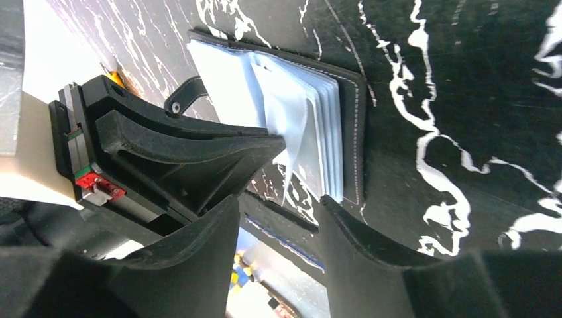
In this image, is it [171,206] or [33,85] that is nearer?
[171,206]

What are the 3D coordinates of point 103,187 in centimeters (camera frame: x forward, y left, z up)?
(11.8, 7.3, -1.1)

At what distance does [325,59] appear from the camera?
147mm

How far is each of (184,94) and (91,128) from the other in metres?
0.125

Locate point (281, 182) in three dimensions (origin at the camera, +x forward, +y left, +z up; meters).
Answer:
(0.283, 0.000, -0.020)

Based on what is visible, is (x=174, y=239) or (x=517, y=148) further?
(x=517, y=148)

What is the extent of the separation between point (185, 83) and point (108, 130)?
0.137 m

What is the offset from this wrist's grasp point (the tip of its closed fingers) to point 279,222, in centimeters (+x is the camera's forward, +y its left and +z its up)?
(22.6, 0.1, -6.0)

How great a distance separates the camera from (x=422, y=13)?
0.102 metres

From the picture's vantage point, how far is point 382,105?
139 mm

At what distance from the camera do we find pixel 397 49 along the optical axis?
0.116m

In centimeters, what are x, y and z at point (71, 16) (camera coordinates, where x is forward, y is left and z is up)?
(48.4, 35.8, 24.7)

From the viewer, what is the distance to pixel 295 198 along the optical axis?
0.928ft

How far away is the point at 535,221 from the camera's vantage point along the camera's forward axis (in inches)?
4.71

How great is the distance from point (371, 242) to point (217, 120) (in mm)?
246

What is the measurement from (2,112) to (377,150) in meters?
0.159

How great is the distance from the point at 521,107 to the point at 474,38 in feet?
0.094

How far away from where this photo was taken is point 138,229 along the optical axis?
0.466ft

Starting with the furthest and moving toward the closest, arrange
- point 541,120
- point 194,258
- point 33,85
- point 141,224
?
point 33,85, point 141,224, point 541,120, point 194,258

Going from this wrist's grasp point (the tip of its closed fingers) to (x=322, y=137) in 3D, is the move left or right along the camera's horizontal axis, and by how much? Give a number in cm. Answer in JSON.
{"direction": "right", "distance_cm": 2.5}

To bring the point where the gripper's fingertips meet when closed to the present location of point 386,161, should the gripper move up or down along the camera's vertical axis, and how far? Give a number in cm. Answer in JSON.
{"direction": "up", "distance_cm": 1.9}

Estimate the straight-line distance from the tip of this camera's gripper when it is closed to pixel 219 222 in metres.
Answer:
0.051

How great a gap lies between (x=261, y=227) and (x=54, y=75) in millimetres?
563

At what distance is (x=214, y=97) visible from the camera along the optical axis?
24.3 centimetres

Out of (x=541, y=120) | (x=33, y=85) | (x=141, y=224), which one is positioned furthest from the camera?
(x=33, y=85)

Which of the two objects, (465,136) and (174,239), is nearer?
(174,239)

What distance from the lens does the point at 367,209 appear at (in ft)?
0.671
